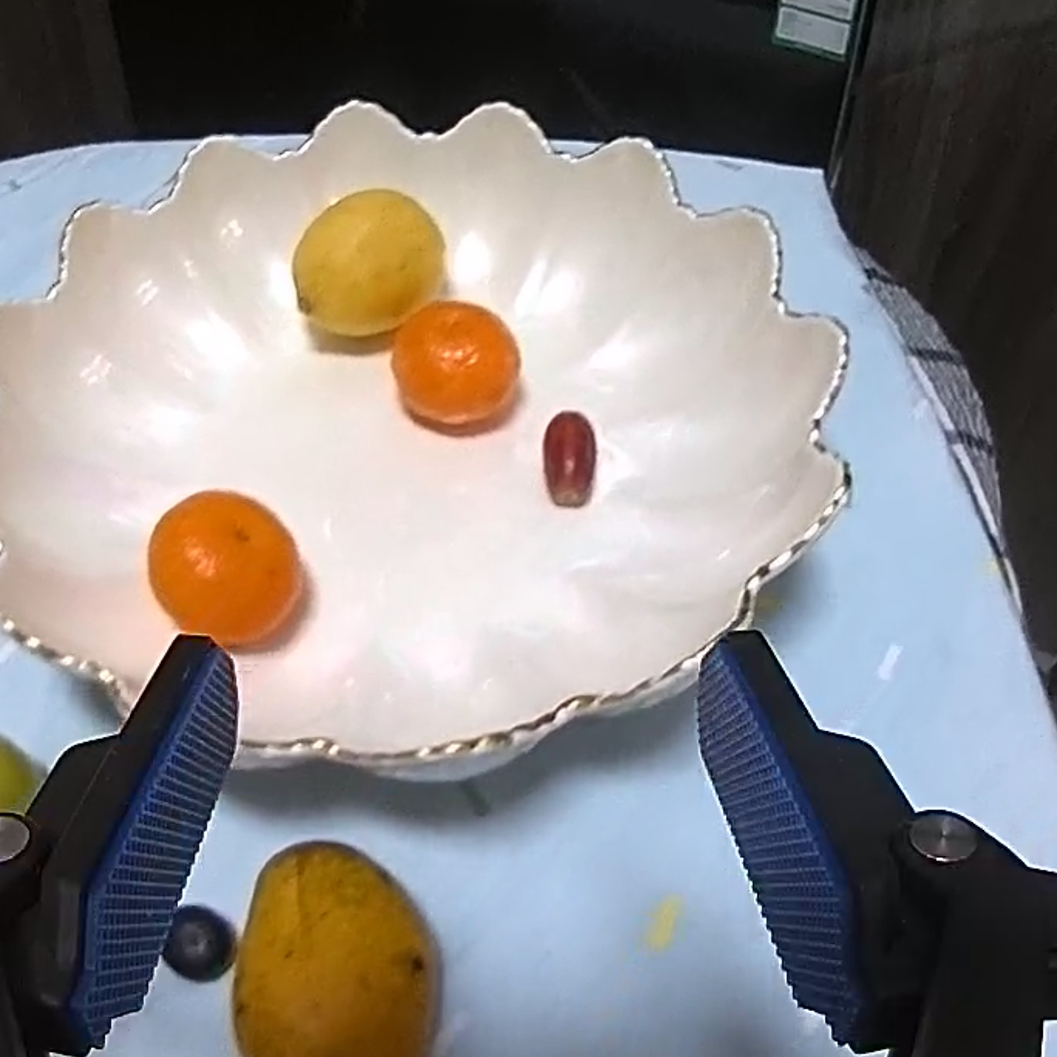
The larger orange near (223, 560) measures 4 centimeters across.
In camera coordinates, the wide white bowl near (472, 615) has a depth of 29 centimeters.
